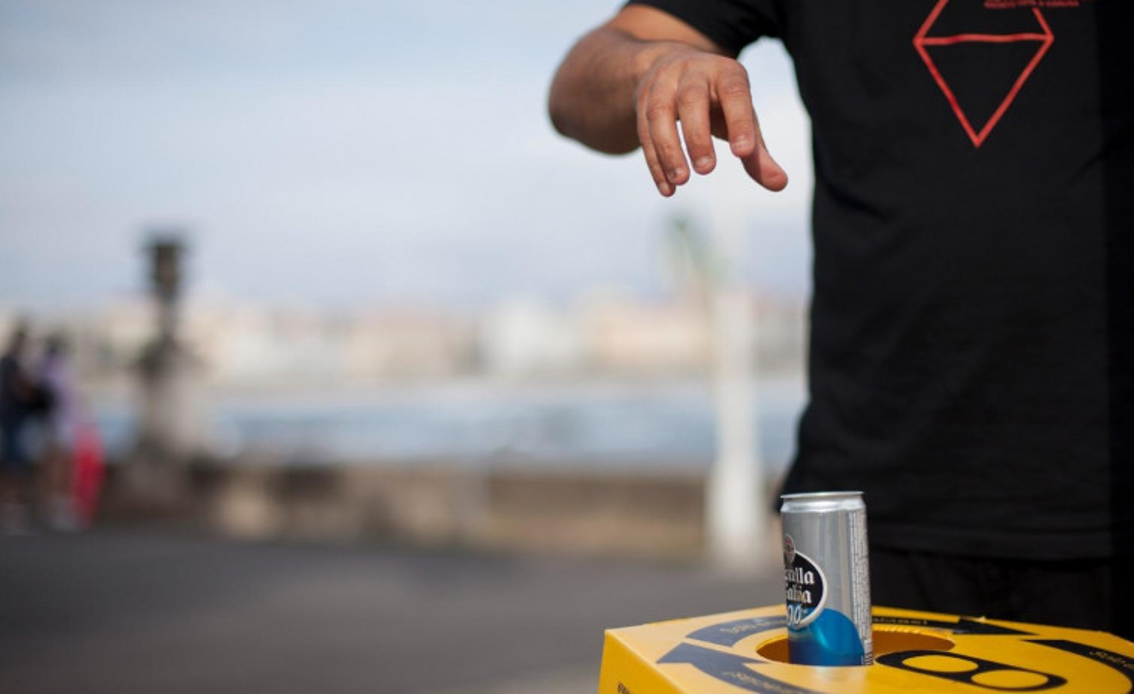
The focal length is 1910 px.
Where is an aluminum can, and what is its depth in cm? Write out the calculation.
Location: (827, 579)
Edges: (821, 492), (832, 664)
Size in the image = √((832 - 821)² + (664 - 492)²) = 172 px
Real size ≈ 12.3 cm
Distance = focal length · real size / size in the image = 1910 · 12.3 / 172 = 136.6 cm
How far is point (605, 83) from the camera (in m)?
1.61
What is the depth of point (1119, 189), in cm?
156.4
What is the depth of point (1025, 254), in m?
1.57
